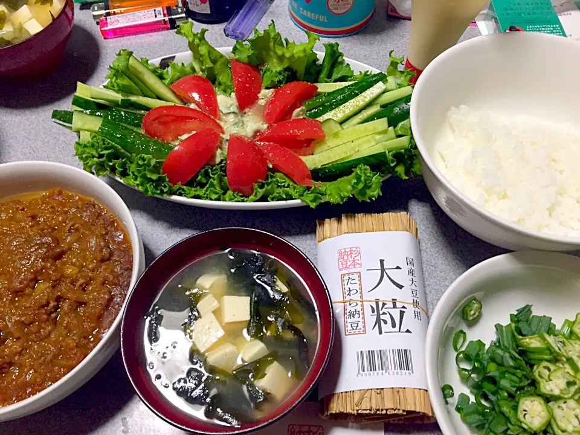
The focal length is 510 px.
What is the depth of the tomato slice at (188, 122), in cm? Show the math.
Edge pixels: (143, 131), (215, 119)
Actual size ≈ 5.4 cm
Size in pixels = √((215 − 143)² + (131 − 119)²) = 73 px
Distance = focal length × actual size / size in pixels = 510 × 5.4 / 73 = 37.7 cm
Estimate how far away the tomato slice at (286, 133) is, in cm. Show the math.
Edge pixels: (255, 138), (322, 129)
Actual size ≈ 4.9 cm
Size in pixels = √((322 − 255)² + (138 − 129)²) = 68 px
Distance = focal length × actual size / size in pixels = 510 × 4.9 / 68 = 36.8 cm
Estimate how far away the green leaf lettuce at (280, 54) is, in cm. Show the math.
Edge pixels: (232, 54), (316, 54)
Actual size ≈ 6.6 cm
Size in pixels = 316 − 232 = 84 px
Distance = focal length × actual size / size in pixels = 510 × 6.6 / 84 = 40.1 cm
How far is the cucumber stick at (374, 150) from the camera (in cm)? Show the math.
Edge pixels: (338, 161), (409, 142)
Actual size ≈ 5.0 cm
Size in pixels = √((409 − 338)² + (161 − 142)²) = 73 px
Distance = focal length × actual size / size in pixels = 510 × 5.0 / 73 = 34.9 cm
